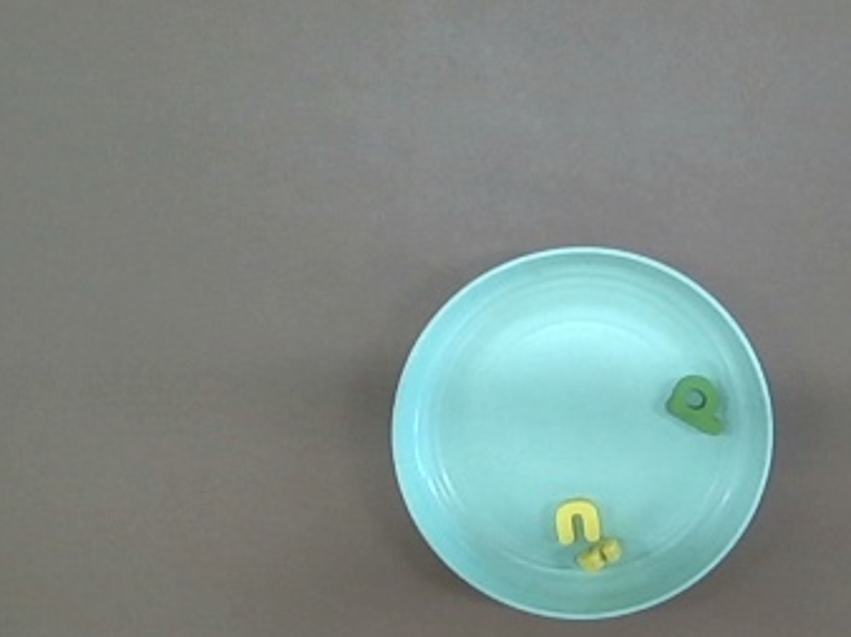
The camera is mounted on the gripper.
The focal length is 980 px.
* **object width the blue plate located at x=537, y=383 (millimetres):** 197
